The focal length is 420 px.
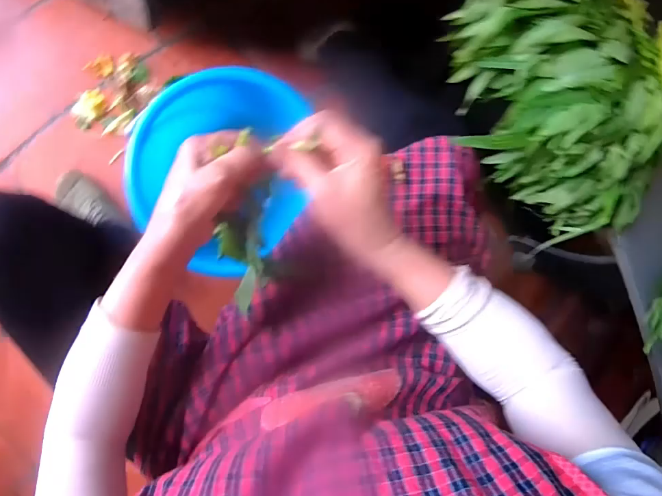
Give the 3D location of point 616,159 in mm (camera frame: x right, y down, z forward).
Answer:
(270, -75, 326)

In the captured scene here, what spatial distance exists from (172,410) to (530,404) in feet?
1.06

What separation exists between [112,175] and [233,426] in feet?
1.86

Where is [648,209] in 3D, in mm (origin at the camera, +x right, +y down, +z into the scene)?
(405, -36, 427)

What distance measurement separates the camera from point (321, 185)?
0.31 metres

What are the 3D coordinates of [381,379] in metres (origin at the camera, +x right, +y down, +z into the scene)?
(0.041, 0.110, 0.339)

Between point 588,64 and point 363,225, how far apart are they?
0.825ft

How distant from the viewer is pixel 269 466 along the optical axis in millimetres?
235

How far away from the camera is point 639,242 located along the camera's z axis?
1.425 feet

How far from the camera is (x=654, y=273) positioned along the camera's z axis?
44.8 cm

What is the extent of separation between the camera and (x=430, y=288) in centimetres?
33.3

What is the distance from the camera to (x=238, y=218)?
375 mm

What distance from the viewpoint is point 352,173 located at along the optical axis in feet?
1.00

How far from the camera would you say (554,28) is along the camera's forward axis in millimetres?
309

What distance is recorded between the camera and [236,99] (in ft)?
1.81
